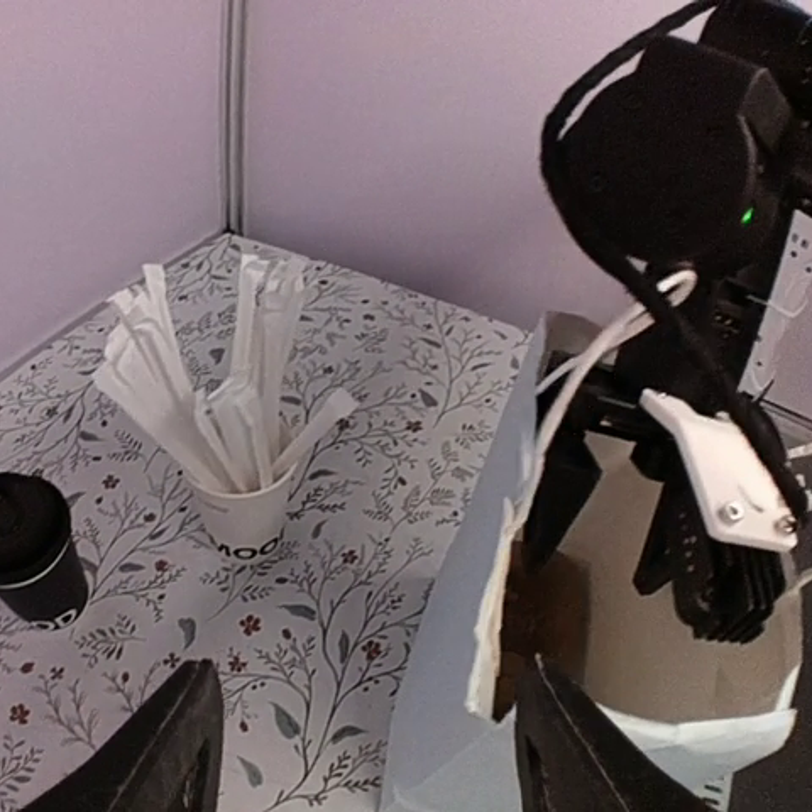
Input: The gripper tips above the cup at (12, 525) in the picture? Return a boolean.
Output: False
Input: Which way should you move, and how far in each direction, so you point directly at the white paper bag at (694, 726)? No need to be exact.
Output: Right 0.10 m, down 0.06 m
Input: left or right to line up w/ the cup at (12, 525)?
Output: Left
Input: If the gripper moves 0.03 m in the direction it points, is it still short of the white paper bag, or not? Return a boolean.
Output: False
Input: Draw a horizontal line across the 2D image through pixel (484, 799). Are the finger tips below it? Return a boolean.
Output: False
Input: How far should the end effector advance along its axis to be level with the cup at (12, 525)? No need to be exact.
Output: 0.19 m
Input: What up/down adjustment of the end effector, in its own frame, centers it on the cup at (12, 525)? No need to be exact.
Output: Down 0.13 m
